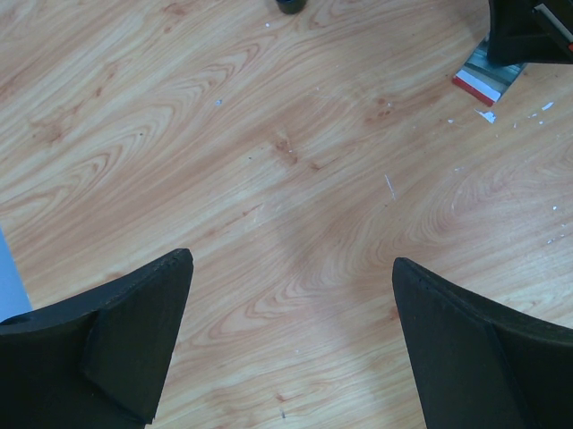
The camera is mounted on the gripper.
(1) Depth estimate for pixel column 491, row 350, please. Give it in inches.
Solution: From where the picture was taken, pixel column 491, row 350 is about 2.9 inches away.
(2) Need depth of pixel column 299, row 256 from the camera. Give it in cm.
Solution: The camera is separated from pixel column 299, row 256 by 30.8 centimeters.
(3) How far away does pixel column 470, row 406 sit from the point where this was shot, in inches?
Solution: From where the picture was taken, pixel column 470, row 406 is about 3.2 inches away.
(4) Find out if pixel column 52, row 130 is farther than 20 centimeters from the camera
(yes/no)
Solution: yes
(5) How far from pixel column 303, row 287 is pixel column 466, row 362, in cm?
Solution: From pixel column 466, row 362 to pixel column 303, row 287 it is 22.6 centimeters.
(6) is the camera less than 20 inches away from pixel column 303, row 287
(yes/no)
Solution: yes
